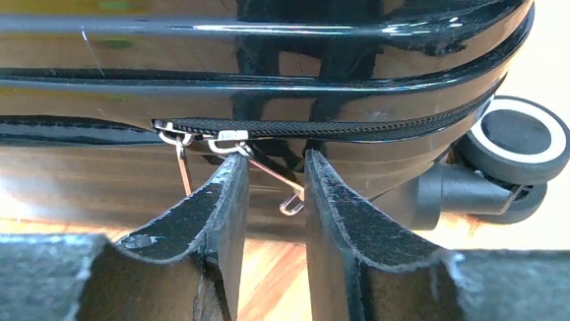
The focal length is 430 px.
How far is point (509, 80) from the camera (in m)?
0.31
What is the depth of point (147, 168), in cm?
16.4
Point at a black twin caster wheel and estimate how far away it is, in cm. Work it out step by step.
Position in the image: (512, 154)
Edges: (426, 228), (558, 118)
Span in pixels = √((558 - 426)² + (228 - 118)²) = 172 px
True span ≈ 8.7 cm
Distance = focal length × true span / span in pixels = 430 × 8.7 / 172 = 21.7 cm
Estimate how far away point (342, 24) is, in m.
0.10
